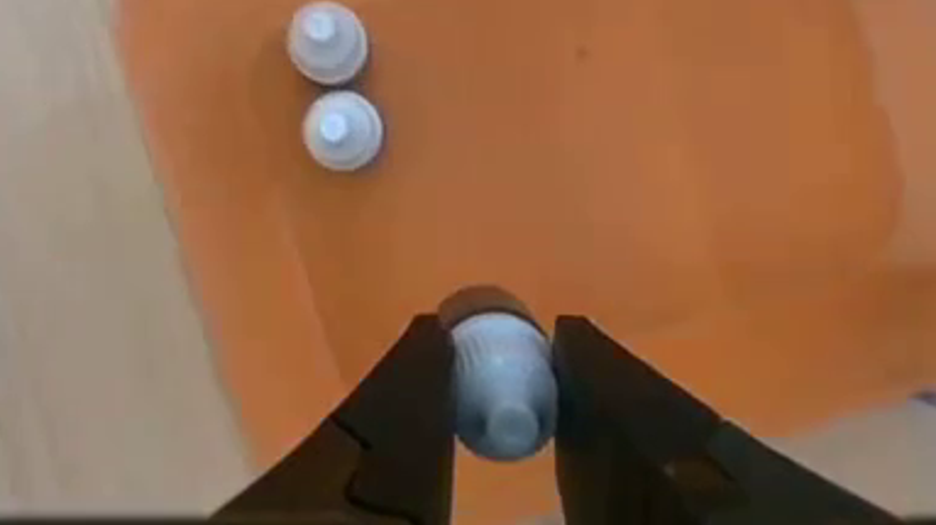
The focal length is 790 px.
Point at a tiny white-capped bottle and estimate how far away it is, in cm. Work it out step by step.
Position in the image: (326, 37)
Endpoints: (296, 11), (358, 73)
Size in the image = √((358 - 296)² + (73 - 11)²) = 88 px
Real size ≈ 2.1 cm
Depth = focal length · real size / size in the image = 790 · 2.1 / 88 = 18.9 cm
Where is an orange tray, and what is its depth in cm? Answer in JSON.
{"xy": [749, 84], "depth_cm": 21.5}
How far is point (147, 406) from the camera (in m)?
0.214
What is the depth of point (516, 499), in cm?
22.0
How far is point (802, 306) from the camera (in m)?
0.220
